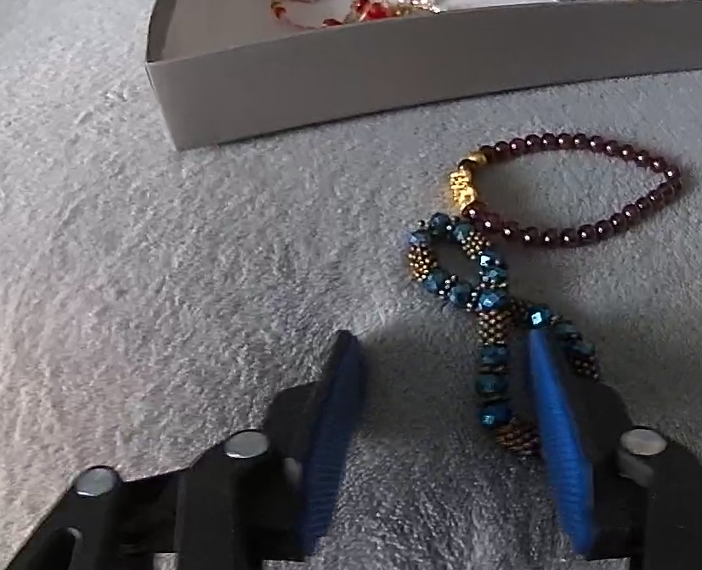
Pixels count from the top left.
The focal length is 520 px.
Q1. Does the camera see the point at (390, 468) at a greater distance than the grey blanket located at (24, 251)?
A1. no

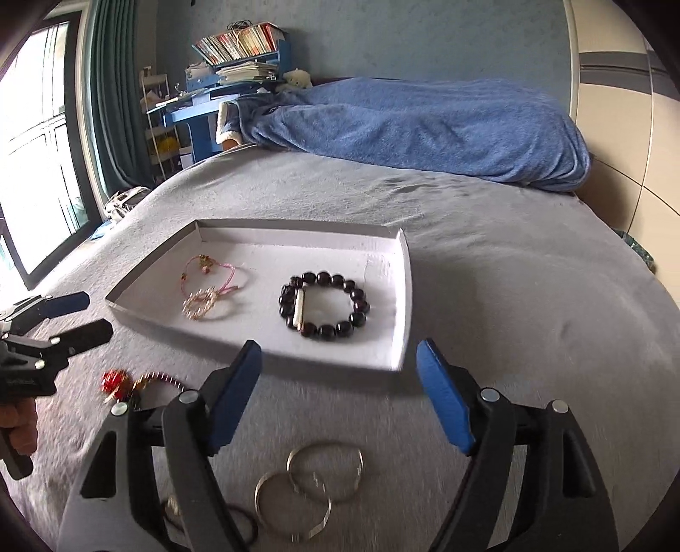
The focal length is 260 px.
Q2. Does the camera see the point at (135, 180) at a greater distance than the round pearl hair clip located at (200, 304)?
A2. yes

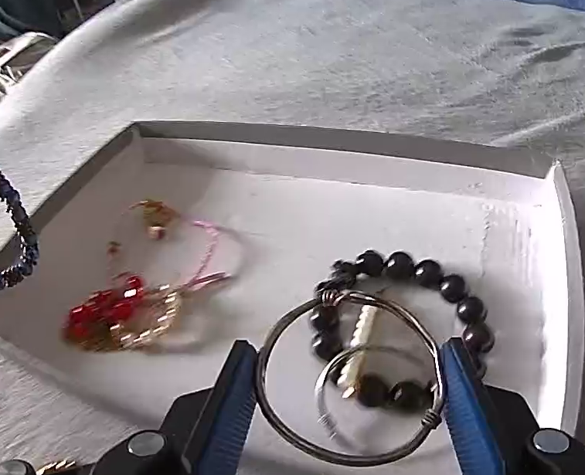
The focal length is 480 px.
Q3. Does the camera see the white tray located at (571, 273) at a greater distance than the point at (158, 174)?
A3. no

